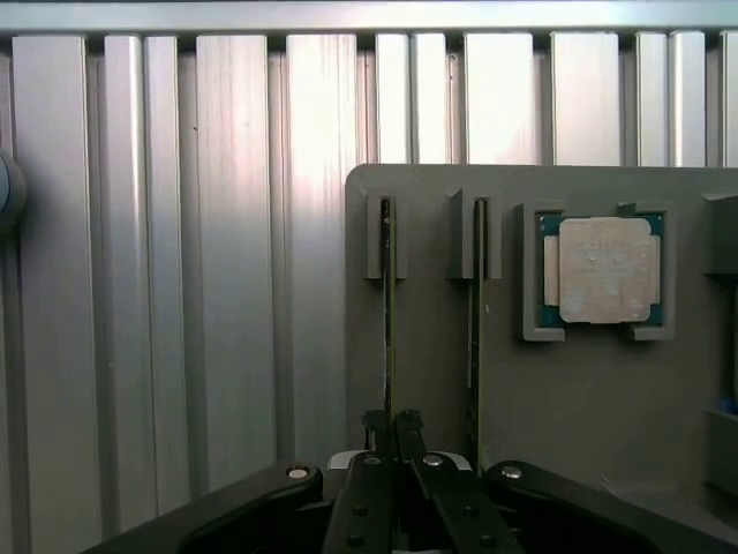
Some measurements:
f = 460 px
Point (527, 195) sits 0.196 m from the camera.
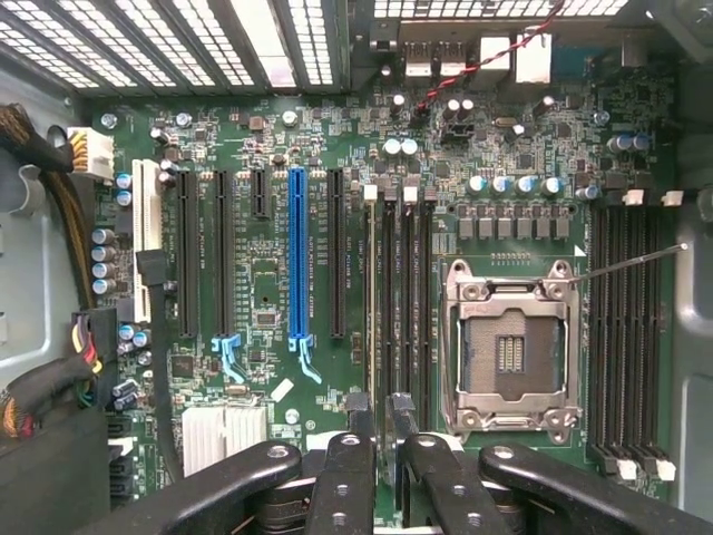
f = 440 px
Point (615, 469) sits 0.231 m from the camera.
